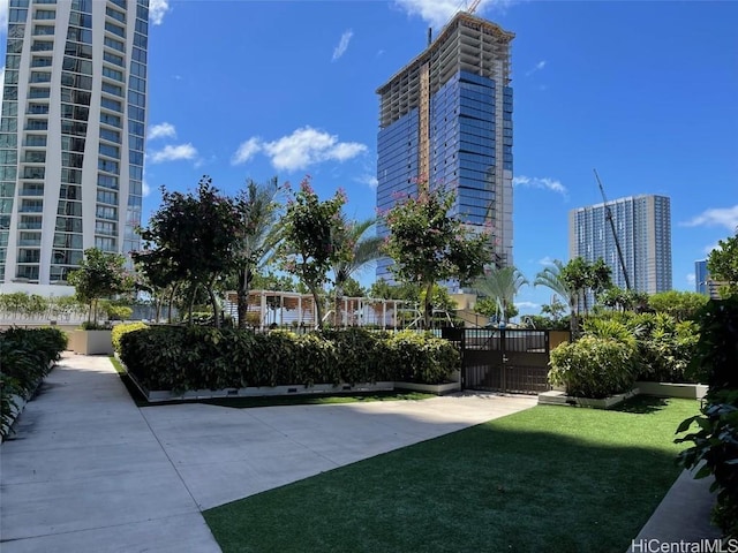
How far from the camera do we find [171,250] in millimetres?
11125

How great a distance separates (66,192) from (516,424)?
78109mm

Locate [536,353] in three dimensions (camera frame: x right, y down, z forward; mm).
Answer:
(4026, 1840, 12156)

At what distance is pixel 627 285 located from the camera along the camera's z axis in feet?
170

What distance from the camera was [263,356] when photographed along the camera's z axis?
435 inches

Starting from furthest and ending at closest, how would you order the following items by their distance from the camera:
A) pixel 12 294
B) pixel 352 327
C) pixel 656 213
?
pixel 656 213 → pixel 12 294 → pixel 352 327

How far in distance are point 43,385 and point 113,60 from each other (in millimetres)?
79425

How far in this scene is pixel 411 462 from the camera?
585cm

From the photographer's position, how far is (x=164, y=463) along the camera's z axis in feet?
18.8

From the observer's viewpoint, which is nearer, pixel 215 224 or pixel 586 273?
pixel 215 224

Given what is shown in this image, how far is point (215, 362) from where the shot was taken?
34.0 ft

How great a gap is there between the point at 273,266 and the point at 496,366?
8.66 meters

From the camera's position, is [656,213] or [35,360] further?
[656,213]

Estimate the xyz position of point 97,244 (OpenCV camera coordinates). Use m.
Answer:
(-39.16, -4.57, 73.06)

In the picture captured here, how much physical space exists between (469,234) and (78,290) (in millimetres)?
18575

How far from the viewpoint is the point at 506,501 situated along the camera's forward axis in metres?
4.50

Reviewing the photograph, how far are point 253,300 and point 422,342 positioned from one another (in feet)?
65.9

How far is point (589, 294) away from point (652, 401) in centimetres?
3006

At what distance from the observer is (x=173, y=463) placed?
5719 millimetres

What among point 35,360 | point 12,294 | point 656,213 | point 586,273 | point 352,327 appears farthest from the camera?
point 656,213

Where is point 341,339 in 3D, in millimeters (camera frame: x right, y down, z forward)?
(-667, 1547, 12469)

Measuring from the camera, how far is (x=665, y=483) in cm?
495

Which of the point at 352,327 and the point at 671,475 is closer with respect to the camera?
the point at 671,475
